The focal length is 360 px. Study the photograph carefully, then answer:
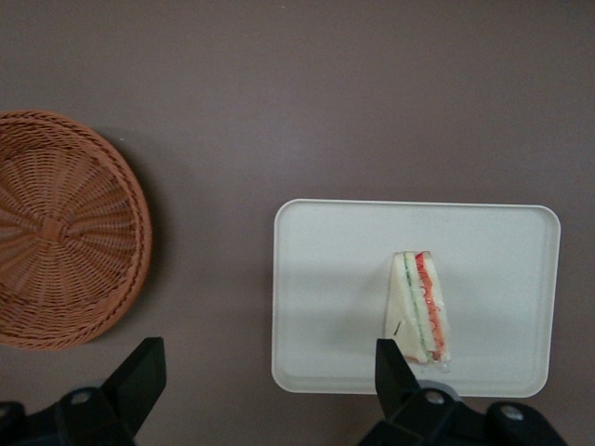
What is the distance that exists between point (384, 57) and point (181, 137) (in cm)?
28.5

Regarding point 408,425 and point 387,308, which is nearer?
point 408,425

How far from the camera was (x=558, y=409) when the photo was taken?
1.646ft

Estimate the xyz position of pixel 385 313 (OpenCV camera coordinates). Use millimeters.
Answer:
(117, 118, 494)

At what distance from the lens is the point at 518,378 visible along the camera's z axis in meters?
0.499

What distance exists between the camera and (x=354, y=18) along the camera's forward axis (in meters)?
0.462

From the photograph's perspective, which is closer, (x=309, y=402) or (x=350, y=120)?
(x=350, y=120)

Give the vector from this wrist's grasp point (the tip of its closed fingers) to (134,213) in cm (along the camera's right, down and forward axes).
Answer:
(-18.4, -7.0, 26.1)

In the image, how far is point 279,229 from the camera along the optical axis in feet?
1.582

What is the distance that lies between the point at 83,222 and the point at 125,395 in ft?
1.401

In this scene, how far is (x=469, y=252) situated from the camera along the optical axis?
0.486m

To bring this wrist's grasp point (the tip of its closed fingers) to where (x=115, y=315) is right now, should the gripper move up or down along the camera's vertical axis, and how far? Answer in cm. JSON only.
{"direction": "down", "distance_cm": 5.4}

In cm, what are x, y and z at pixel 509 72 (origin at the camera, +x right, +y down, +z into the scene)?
(27.3, -20.2, 46.6)

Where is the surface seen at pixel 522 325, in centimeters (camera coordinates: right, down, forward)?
(30.7, 13.5, 49.3)

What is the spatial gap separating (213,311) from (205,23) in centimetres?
38.1

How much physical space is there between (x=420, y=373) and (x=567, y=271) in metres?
0.243

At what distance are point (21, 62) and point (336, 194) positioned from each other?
444 mm

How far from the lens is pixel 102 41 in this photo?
46.5 centimetres

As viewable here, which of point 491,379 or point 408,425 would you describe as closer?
point 408,425

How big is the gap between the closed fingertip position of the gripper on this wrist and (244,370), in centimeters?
37.5

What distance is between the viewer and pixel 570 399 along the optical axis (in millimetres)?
500

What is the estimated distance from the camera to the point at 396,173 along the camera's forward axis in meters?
0.479

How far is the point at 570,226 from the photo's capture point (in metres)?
0.482

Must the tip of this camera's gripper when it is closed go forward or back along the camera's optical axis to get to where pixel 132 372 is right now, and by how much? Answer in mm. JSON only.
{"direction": "back", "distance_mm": 45}

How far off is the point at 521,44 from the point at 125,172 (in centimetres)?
52.2
